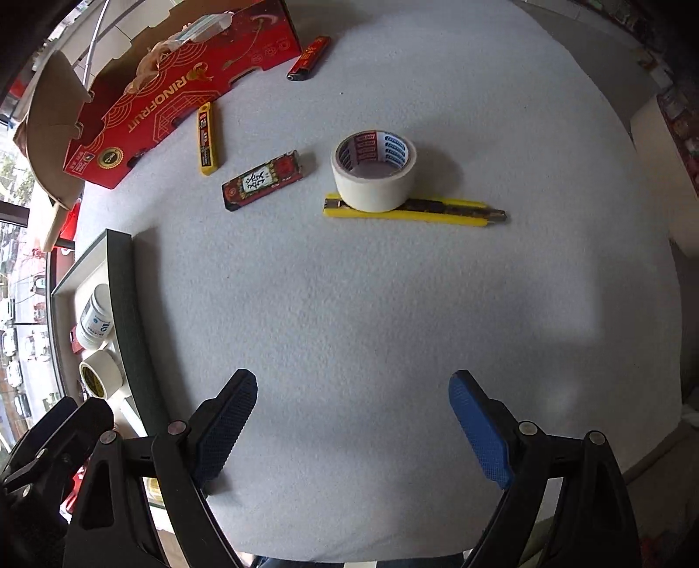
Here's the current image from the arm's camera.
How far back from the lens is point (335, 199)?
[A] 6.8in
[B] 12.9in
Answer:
[A]
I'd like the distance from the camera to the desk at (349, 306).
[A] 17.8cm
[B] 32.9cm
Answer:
[A]
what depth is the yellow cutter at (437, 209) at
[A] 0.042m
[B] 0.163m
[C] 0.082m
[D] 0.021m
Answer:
[B]
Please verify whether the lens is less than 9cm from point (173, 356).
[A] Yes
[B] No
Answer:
[B]
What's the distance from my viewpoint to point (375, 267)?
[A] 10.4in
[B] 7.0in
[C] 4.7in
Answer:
[B]
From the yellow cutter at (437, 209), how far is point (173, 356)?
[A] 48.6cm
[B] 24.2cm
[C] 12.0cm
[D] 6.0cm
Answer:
[B]
